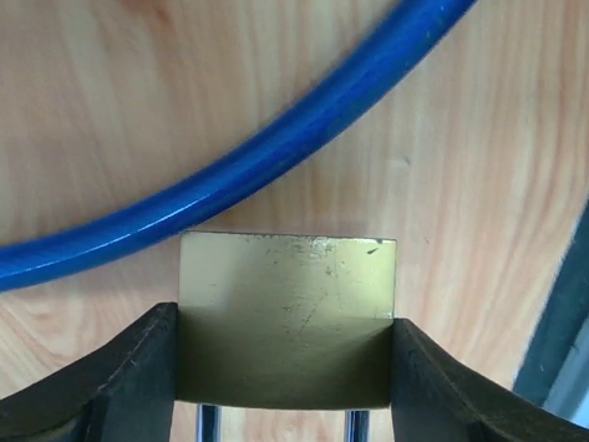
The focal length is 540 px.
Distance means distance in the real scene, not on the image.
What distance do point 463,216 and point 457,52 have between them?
0.052 metres

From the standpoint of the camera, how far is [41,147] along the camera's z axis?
0.423 feet

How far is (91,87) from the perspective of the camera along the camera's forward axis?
4.78 inches

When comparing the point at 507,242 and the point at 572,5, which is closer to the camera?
the point at 572,5

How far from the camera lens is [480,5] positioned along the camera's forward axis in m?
0.121

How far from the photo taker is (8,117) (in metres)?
0.123

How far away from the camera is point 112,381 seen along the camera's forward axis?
0.292ft

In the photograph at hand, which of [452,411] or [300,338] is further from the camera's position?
[300,338]

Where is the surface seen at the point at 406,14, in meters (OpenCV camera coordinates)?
(0.024, -0.044, 0.118)

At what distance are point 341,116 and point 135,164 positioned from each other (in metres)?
0.053

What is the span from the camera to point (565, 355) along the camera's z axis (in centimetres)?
24.5

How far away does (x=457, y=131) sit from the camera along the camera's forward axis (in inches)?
5.59

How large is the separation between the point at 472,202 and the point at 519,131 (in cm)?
2.4

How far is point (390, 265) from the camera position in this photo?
0.138 metres

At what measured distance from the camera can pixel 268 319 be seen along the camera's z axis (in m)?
0.135

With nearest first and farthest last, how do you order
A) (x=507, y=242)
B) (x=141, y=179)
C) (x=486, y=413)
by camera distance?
(x=486, y=413) < (x=141, y=179) < (x=507, y=242)

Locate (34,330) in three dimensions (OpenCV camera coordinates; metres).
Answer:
(-0.084, 0.035, 0.169)

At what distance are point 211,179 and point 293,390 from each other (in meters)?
0.057

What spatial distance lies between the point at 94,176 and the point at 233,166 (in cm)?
3.5

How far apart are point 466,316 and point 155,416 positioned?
0.126 meters

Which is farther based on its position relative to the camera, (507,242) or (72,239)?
(507,242)

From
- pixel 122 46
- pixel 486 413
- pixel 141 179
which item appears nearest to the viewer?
pixel 486 413

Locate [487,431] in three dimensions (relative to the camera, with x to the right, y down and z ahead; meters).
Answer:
(0.026, 0.028, 0.071)
